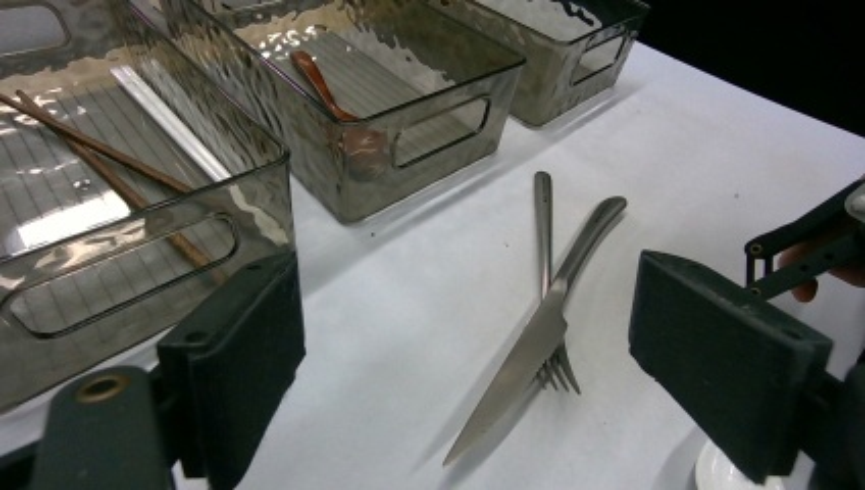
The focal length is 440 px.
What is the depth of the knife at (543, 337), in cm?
22.7
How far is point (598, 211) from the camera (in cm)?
31.6
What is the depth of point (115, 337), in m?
0.196
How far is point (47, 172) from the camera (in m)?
0.276
